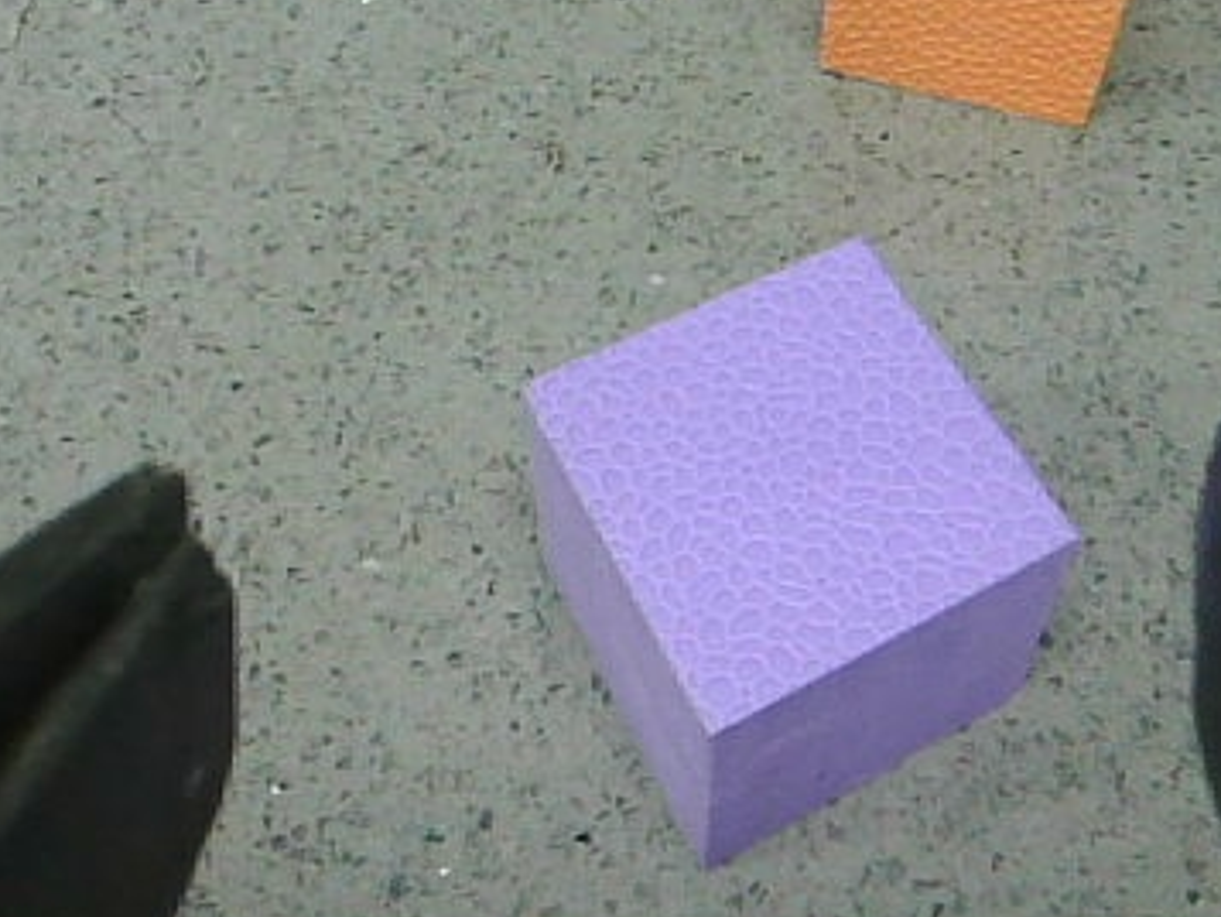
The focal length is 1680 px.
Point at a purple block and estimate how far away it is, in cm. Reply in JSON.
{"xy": [808, 552], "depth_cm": 23.3}
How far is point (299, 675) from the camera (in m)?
0.281
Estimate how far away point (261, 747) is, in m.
0.274
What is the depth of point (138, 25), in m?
0.368
